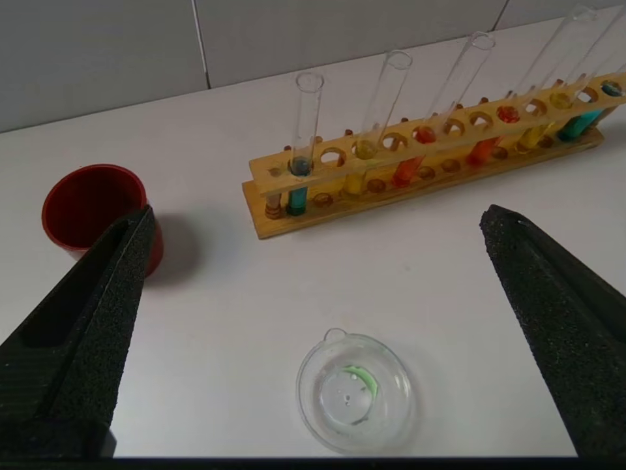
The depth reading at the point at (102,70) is 0.438 m.
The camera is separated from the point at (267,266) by 0.413 m.
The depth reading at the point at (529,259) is 0.103 m.
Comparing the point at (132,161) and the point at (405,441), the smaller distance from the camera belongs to the point at (405,441).
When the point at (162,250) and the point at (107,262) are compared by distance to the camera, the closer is the point at (107,262).
